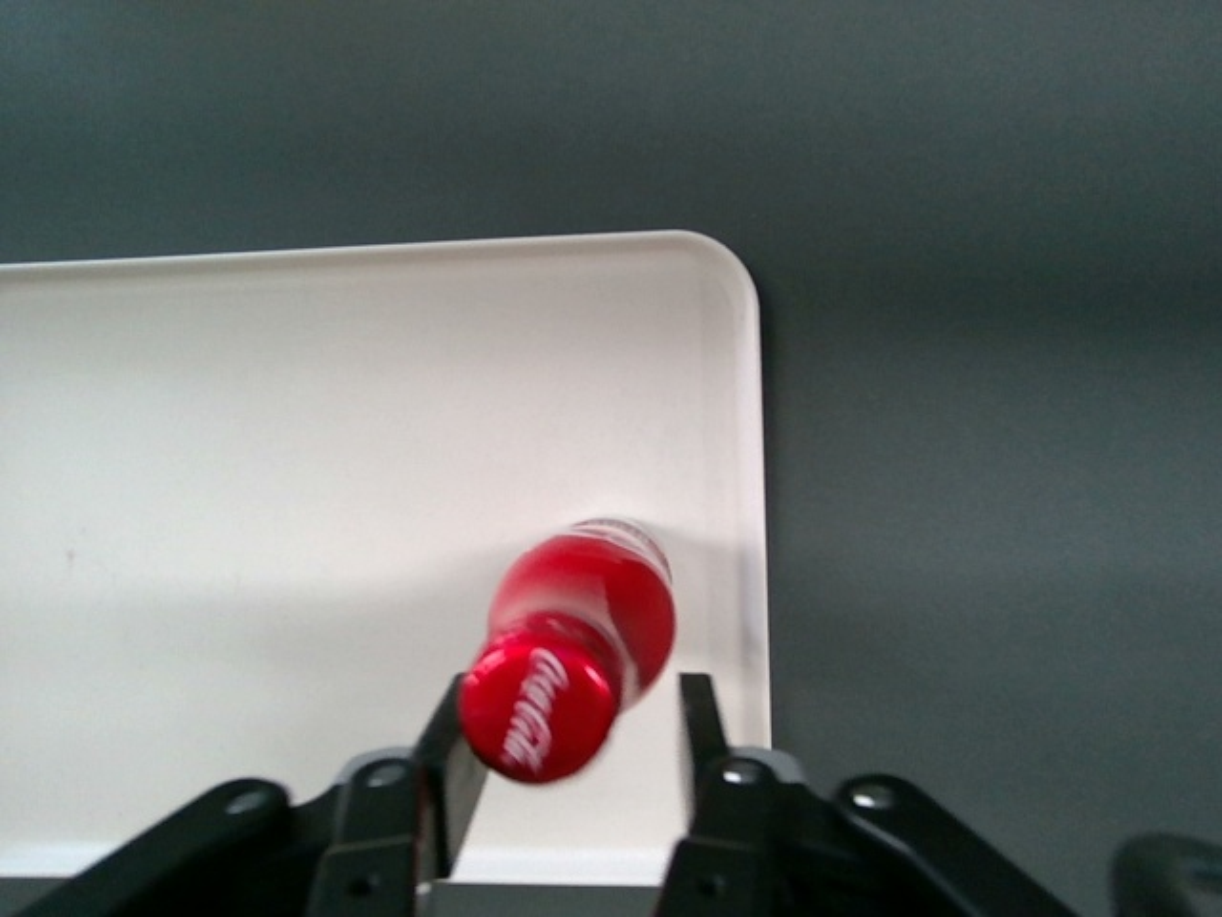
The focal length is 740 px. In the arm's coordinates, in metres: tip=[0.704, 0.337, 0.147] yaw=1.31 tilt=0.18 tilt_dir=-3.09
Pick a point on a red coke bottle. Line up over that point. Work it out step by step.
Red coke bottle: pixel (583, 610)
Spot straight below the gripper: (573, 712)
Offset right in the image: about 0.004 m
Offset up in the image: about 0.024 m
Image right, in the arm's axes = (cos(yaw), sin(yaw)) = (cos(1.31), sin(1.31)) = (0.258, 0.966)
Image up, in the arm's axes = (-sin(yaw), cos(yaw)) = (-0.966, 0.258)
Move = offset right * image right + offset up * image up = 0.004 * (0.258, 0.966) + 0.024 * (-0.966, 0.258) = (-0.022, 0.010) m
Goal = tip + move = (0.704, 0.337) + (-0.022, 0.010) = (0.682, 0.347) m
Distance to move = sqrt((-0.022)^2 + 0.010^2) = 0.024 m
Already lined up (within 0.02 m)? 0.024 >= 0.02, so no
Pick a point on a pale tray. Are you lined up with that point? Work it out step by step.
Pale tray: pixel (287, 476)
Spot straight below the gripper: (573, 712)
Offset right in the image: about -0.143 m
Offset up in the image: about 0.055 m
Image right, in the arm's axes = (cos(yaw), sin(yaw)) = (cos(1.31), sin(1.31)) = (0.258, 0.966)
Image up, in the arm's axes = (-sin(yaw), cos(yaw)) = (-0.966, 0.258)
Move = offset right * image right + offset up * image up = -0.143 * (0.258, 0.966) + 0.055 * (-0.966, 0.258) = (-0.090, -0.124) m
Goal = tip + move = (0.704, 0.337) + (-0.090, -0.124) = (0.614, 0.213) m
Distance to move = sqrt((-0.090)^2 + (-0.124)^2) = 0.153 m
Lined up (within 0.02 m)? 0.153 >= 0.02, so no
